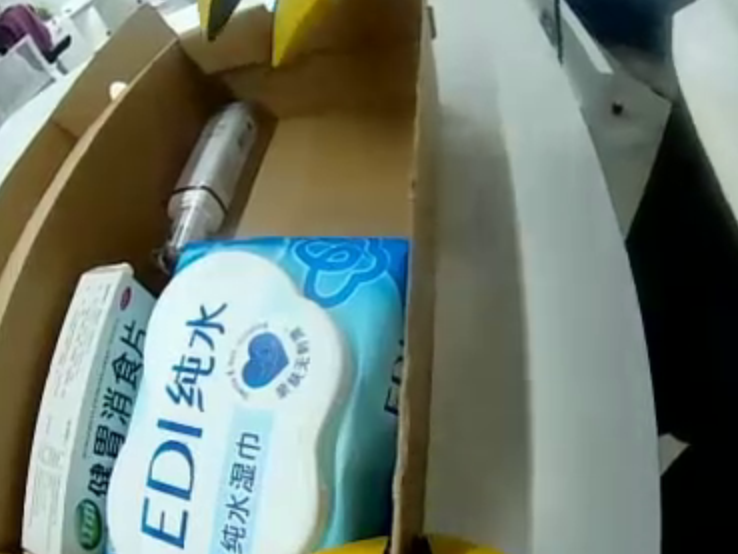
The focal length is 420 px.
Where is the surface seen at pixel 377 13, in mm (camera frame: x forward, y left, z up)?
(203, -1, 149)

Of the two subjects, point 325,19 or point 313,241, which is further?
point 325,19

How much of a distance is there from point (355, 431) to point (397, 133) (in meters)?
0.192

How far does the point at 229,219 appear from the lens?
231 mm

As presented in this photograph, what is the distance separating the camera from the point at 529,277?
18.3 cm

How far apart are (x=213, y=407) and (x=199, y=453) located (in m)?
0.014

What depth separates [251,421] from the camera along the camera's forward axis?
106 mm

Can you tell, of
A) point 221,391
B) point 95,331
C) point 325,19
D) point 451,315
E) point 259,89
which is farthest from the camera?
point 259,89

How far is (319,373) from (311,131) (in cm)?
20.0

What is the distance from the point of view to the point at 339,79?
0.248 metres

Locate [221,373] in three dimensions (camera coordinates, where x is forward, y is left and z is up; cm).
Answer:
(11.5, 4.3, -2.6)

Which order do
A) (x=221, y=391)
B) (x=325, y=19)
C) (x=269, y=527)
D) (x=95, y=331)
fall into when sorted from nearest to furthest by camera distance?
(x=269, y=527) → (x=221, y=391) → (x=95, y=331) → (x=325, y=19)

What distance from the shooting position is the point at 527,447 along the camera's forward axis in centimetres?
14.5

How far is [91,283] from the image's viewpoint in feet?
0.481

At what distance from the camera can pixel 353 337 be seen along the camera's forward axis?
0.398 ft

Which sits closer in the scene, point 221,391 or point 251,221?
point 221,391

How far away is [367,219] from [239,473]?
5.69 inches

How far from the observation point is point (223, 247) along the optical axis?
153 mm

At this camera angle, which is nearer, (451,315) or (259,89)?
(451,315)

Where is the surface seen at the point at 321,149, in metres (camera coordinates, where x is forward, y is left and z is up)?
(0.253, 0.030, 0.080)

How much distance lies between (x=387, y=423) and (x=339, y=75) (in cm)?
21.7

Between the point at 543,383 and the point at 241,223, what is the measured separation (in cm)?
17.9

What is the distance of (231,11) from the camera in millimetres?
189
